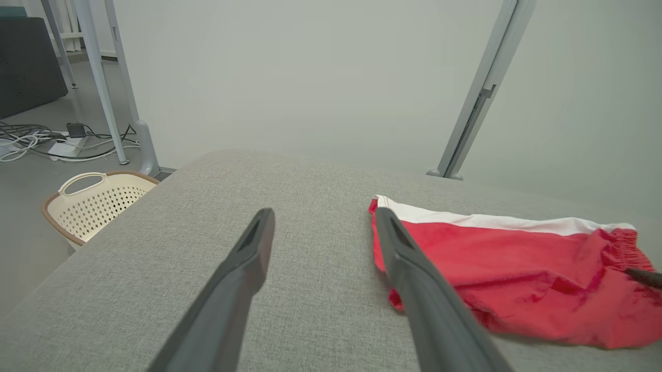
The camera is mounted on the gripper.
Find which of the spot at pixel [457, 144] and the spot at pixel [565, 343] lies farther from the camera.
spot at pixel [457, 144]

Say how much deeper the spot at pixel [220, 57] sits than the spot at pixel [75, 278]. (in cm) Round it. Leave out the unit.
47

Which is the closer of the two, the spot at pixel [329, 187] or the spot at pixel [501, 120]?
spot at pixel [329, 187]

How far back from the lens is the spot at pixel [608, 313] in cm? Round it. Leave out the unit.
19

What is the Euclidean distance between the spot at pixel [457, 144] and the spot at pixel [220, 57] in cm? Round it. Leave out the unit.
73

